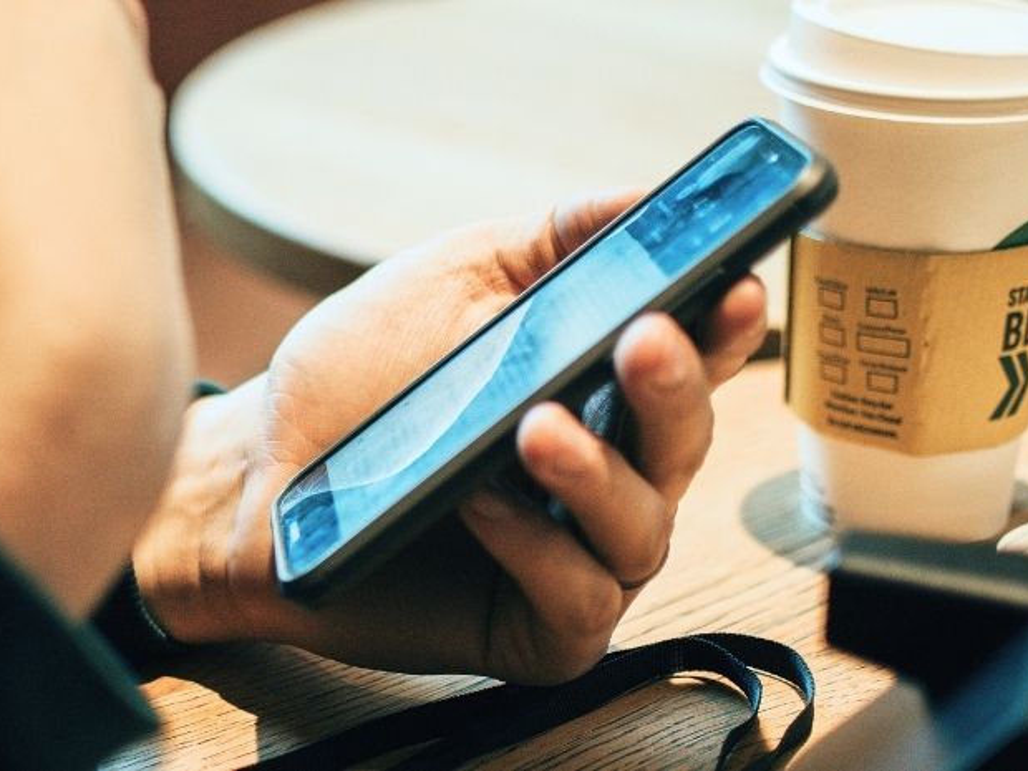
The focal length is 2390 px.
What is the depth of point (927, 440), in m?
0.55
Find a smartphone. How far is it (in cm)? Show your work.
Pixel: (539, 353)
Opposite edges: (276, 571), (803, 145)
Size in pixels = sqrt((803 - 276)**2 + (571 - 145)**2) = 678 px
Real size ~ 13.8 cm
Depth = focal length * real size / size in pixels = 2390 * 13.8 / 678 = 48.6 cm
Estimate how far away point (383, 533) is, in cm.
47.7
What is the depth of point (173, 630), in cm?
55.5
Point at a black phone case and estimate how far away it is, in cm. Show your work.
Pixel: (576, 393)
Opposite edges: (305, 602), (829, 174)
Size in pixels = sqrt((829 - 305)**2 + (602 - 174)**2) = 677 px
Real size ~ 13.4 cm
Depth = focal length * real size / size in pixels = 2390 * 13.4 / 677 = 47.3 cm
